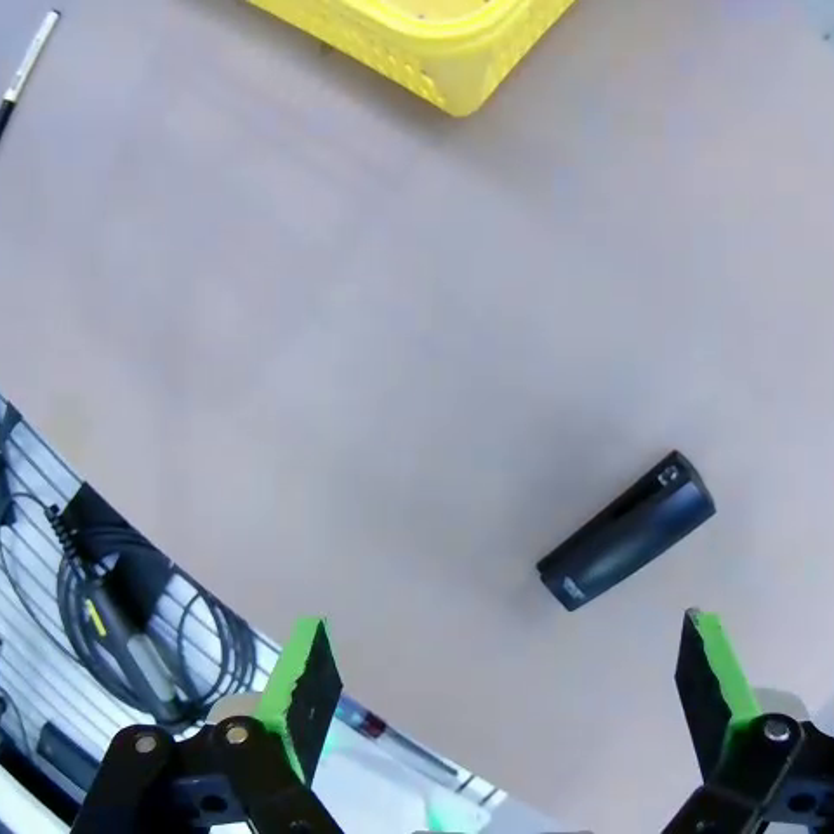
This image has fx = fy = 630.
The estimated depth of the yellow basket from the camera is 185 millimetres.
The true length of the black stapler, not its pixel size, is 113 millimetres.
Relative to the camera, the black stapler sits at a depth of 356 millimetres.
The vector from the yellow basket @ (412, 35) to the black stapler @ (624, 530) has a length of 278 millimetres.
